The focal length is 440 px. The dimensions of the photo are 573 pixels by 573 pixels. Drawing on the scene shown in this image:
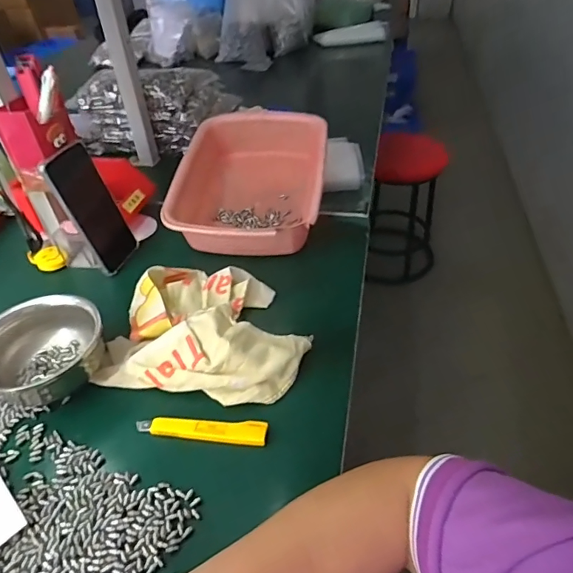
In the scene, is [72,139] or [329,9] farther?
[329,9]

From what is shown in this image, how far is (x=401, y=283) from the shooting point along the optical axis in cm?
178.3

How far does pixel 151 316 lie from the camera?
1.670ft

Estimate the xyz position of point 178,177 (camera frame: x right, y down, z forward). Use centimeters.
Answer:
(-15.8, -16.0, 65.2)

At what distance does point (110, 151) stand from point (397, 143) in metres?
1.048

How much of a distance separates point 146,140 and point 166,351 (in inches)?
21.34

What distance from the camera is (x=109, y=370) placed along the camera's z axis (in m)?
0.486

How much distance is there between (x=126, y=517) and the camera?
37.0 centimetres

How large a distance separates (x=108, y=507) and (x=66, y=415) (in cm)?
12.1

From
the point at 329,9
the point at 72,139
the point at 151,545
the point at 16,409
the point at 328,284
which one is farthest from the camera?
the point at 329,9

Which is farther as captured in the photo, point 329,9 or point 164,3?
point 329,9

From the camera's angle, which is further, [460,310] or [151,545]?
[460,310]

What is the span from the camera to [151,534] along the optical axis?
358 mm

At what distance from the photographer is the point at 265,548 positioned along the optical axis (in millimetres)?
300

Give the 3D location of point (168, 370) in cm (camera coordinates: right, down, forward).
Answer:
(-12.1, 8.7, 45.2)

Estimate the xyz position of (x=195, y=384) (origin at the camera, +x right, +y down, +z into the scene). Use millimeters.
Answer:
(-94, 102, 452)

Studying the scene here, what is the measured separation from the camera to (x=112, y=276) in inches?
24.67

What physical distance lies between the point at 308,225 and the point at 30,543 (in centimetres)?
43.8

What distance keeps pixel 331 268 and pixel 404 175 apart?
1034mm

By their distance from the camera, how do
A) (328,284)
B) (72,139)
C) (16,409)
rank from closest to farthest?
(16,409) → (72,139) → (328,284)

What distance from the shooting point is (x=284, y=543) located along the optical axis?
1.000ft

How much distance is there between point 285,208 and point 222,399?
1.212 ft

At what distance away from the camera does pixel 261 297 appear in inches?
22.13
